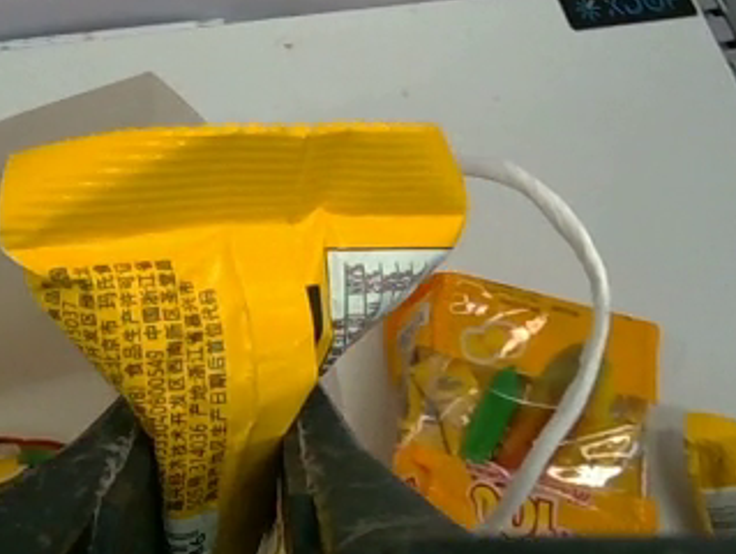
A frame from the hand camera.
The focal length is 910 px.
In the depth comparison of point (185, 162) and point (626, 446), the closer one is point (185, 162).
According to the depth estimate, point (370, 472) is 10.0 cm from the camera.
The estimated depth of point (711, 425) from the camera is 52.0 cm.
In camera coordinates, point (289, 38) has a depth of 58.7 cm.
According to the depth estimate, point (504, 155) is 59.9 cm from the camera.
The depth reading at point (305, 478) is 9.5 cm.
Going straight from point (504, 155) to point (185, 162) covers 50.5 cm.
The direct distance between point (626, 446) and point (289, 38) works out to 32.2 cm.
